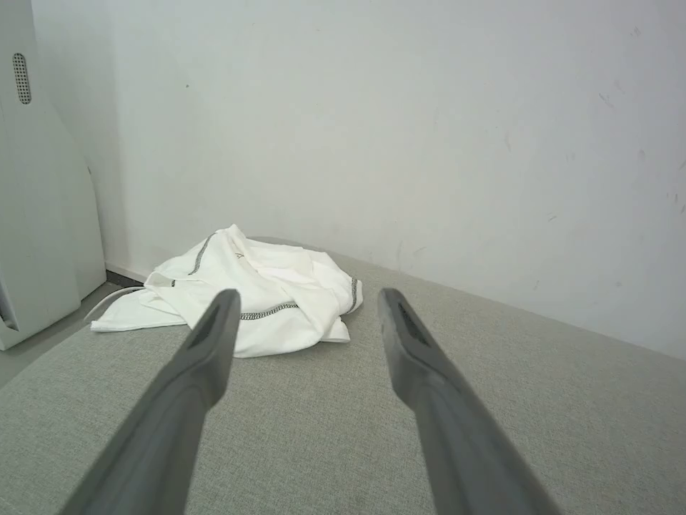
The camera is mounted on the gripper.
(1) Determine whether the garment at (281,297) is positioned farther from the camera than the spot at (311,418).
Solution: Yep.
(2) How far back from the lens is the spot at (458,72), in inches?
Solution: Estimated at 23.6 inches.
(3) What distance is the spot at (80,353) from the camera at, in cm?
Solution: 32.4 centimeters or so.
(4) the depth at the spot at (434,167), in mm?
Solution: Approximately 674 millimeters.
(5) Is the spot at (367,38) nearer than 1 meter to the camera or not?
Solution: Yep.
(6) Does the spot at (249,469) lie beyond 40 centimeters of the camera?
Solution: Nope.
